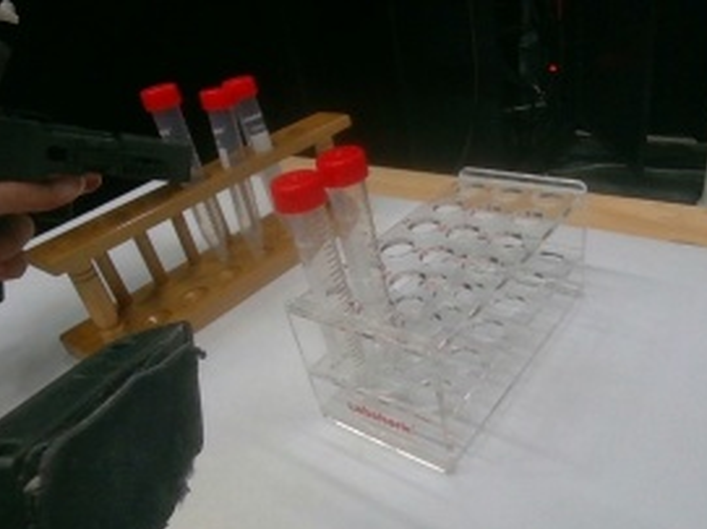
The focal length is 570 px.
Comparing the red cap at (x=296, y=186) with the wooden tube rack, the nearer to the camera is the red cap.
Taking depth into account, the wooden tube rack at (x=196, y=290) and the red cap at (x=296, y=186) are 21 cm apart.
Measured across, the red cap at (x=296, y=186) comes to 2 cm.
